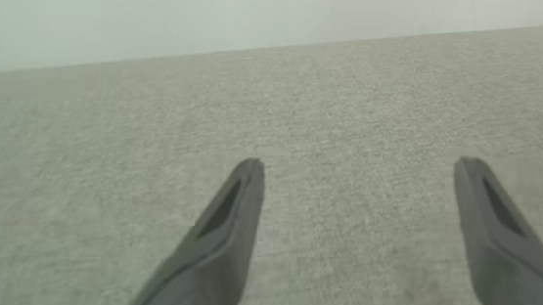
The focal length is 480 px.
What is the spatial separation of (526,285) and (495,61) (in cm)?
21.6

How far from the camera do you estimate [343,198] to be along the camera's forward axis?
15.8 centimetres

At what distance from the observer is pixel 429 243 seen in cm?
13.7

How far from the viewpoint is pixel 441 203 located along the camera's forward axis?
15.0cm

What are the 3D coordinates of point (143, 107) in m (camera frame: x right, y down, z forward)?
(-0.058, -0.021, 0.231)

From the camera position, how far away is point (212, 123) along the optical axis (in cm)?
20.8

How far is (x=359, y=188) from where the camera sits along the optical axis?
0.530 feet

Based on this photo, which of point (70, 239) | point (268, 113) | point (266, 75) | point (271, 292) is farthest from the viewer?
point (266, 75)

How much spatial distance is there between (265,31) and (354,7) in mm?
92

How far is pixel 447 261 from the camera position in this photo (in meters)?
0.131

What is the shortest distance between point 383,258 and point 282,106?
0.335 ft

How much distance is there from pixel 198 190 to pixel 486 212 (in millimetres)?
108

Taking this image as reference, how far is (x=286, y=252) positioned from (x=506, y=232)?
0.075m

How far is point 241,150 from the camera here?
187mm

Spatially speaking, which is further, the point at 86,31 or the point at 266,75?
the point at 86,31

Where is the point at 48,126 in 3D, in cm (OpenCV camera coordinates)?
(-9.5, -1.1, 22.1)

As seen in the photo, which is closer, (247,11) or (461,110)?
(461,110)

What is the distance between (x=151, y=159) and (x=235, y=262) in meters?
0.108

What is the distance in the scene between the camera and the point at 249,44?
1.558ft

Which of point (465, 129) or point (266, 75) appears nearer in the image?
point (465, 129)

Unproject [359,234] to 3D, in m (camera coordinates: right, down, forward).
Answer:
(0.027, 0.025, 0.144)

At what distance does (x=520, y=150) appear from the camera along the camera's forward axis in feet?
0.558

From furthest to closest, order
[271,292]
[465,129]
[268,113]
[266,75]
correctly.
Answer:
1. [266,75]
2. [268,113]
3. [465,129]
4. [271,292]
